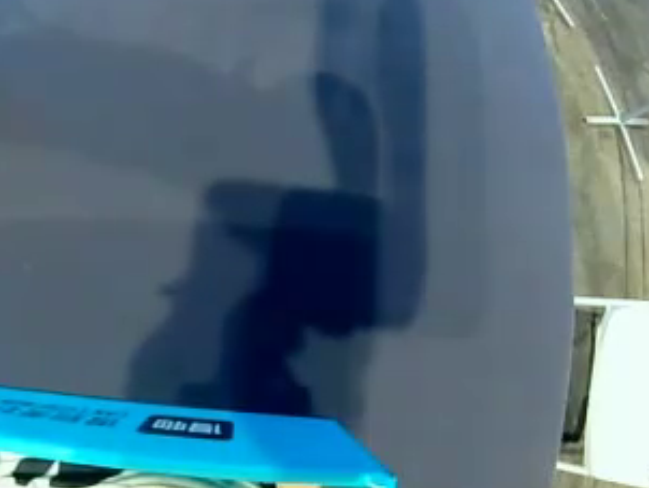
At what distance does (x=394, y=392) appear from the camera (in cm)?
34.8

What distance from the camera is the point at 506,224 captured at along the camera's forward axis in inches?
15.63

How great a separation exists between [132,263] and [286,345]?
0.447 feet

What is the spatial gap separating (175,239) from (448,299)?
0.226 metres

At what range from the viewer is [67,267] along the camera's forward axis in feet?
1.047

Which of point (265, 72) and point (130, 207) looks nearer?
point (130, 207)

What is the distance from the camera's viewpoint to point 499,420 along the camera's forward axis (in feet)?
1.188

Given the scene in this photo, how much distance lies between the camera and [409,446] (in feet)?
1.121

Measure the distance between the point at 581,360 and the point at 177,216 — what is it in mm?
1338

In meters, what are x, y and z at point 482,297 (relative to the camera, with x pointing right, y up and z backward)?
(0.138, -0.041, -0.378)

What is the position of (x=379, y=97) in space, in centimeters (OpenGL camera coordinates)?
(5.2, 13.3, -39.6)

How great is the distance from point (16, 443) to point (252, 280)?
0.687ft

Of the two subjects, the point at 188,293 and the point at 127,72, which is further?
the point at 127,72

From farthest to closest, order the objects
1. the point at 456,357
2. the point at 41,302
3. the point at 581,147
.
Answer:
the point at 581,147 > the point at 456,357 > the point at 41,302

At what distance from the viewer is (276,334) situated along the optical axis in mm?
339

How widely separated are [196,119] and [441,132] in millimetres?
213

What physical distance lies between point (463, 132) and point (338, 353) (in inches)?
9.24

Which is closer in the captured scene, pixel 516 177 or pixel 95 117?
pixel 95 117

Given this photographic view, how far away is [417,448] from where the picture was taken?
1.125 feet

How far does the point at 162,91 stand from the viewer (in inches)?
14.26

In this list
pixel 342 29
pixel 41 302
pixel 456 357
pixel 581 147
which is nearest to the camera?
pixel 41 302

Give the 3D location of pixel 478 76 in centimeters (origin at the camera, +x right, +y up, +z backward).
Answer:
(15.8, 17.6, -42.5)

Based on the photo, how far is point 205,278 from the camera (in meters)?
0.338
